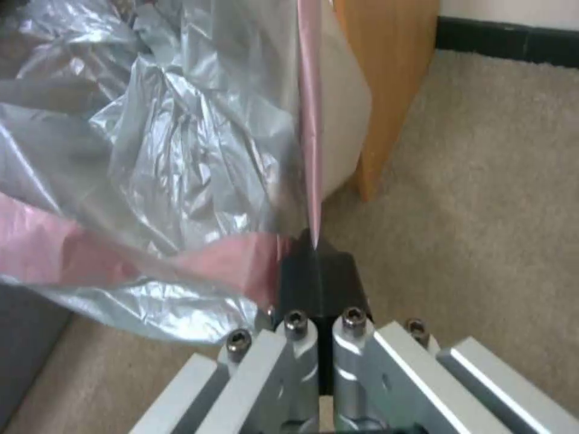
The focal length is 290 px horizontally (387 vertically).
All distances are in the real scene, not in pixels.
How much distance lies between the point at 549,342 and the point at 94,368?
0.784 meters

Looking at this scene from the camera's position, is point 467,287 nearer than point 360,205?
Yes

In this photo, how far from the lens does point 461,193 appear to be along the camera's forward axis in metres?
0.509

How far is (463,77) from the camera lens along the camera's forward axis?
59.6 cm

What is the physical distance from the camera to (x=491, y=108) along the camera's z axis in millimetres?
550

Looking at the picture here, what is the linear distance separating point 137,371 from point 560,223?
2.451 ft

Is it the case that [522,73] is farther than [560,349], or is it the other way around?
[522,73]

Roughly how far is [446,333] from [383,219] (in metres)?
0.173

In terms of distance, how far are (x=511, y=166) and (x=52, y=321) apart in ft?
3.011

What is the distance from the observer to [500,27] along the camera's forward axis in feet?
1.815

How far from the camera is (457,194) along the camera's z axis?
20.04 inches

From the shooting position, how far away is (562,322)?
40.2 centimetres

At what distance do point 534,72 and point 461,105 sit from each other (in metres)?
0.135

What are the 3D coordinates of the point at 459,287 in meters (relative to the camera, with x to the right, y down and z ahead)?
(0.265, 0.080, 0.454)

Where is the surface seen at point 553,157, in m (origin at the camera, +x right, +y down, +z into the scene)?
(0.442, -0.079, 0.483)

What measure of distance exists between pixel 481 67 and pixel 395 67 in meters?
0.239

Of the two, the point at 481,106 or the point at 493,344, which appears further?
the point at 481,106

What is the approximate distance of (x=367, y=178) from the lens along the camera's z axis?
1.714ft

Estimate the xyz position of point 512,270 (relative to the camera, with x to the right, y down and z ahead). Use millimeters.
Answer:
(340, 59, 442)

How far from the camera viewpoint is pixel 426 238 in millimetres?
497

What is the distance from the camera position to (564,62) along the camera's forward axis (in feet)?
1.729
